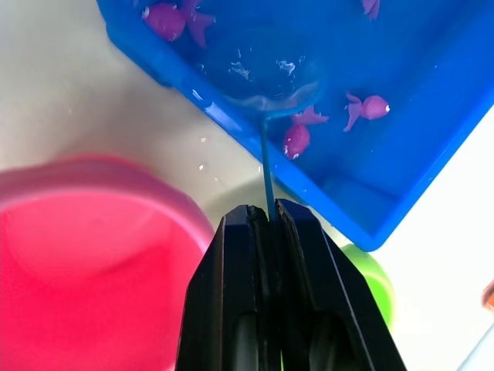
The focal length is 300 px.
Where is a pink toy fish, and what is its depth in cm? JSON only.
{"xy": [167, 19], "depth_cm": 16.3}
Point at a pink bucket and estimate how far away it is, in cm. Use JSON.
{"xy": [103, 243], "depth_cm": 18.9}
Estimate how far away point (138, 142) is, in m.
0.20
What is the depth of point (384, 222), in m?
0.18
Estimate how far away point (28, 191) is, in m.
0.10
